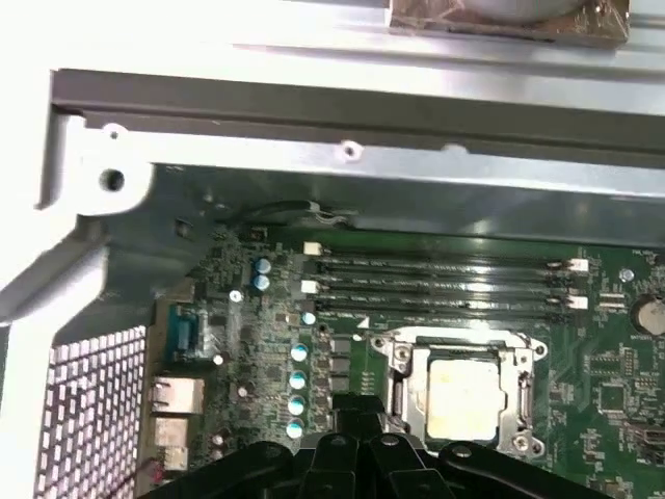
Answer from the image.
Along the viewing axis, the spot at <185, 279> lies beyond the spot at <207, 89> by 4.9 inches.
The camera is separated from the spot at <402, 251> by 9.5 inches.
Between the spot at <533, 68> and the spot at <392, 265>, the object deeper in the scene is the spot at <533, 68>.
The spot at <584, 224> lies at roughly 7.5 inches from the camera.
